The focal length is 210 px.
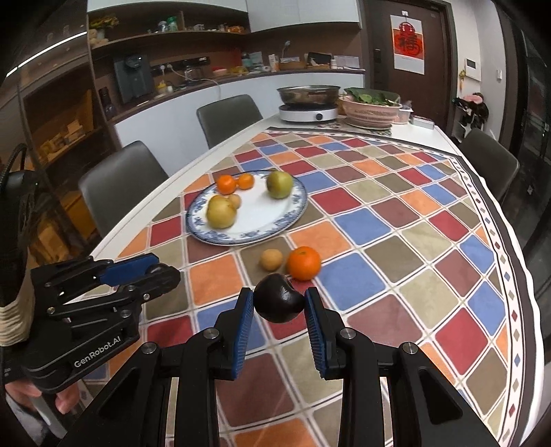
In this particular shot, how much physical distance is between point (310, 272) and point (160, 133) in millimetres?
1101

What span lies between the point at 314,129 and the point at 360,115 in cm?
17.8

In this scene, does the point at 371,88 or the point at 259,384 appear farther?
the point at 371,88

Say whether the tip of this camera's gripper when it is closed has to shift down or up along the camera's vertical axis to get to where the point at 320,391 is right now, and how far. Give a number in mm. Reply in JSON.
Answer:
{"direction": "down", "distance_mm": 106}

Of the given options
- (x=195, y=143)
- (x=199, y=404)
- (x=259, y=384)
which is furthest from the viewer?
(x=195, y=143)

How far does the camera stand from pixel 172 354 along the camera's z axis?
6.3 centimetres

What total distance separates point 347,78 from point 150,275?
1.999 metres

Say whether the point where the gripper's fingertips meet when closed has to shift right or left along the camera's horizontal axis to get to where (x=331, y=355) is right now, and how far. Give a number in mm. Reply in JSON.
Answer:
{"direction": "right", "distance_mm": 17}

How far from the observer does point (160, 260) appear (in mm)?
301

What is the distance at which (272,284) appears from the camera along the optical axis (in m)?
0.110

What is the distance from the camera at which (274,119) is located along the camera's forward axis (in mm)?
853

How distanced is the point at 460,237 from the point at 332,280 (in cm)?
24.5

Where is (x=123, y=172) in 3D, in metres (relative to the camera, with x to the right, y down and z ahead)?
(-0.643, -0.267, 0.673)

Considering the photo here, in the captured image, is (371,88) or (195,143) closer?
(195,143)

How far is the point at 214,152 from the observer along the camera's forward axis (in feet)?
2.032

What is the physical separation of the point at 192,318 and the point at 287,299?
17.3 centimetres

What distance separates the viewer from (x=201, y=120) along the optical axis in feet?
2.598

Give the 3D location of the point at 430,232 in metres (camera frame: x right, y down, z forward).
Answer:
(0.240, -0.006, 0.275)

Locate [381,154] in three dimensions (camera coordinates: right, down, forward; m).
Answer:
(0.272, -0.217, 0.486)

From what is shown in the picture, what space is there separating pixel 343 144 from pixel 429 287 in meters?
0.474

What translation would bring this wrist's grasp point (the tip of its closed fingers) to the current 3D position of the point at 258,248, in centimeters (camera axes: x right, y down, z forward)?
(-2.9, -2.0, 16.5)

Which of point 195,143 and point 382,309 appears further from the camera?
point 195,143

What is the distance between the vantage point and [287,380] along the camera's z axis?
167 millimetres

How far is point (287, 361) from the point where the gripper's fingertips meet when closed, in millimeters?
100

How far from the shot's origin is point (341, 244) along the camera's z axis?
28.2cm

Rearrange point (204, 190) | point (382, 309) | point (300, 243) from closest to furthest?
point (382, 309) → point (300, 243) → point (204, 190)

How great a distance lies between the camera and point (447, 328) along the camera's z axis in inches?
6.61
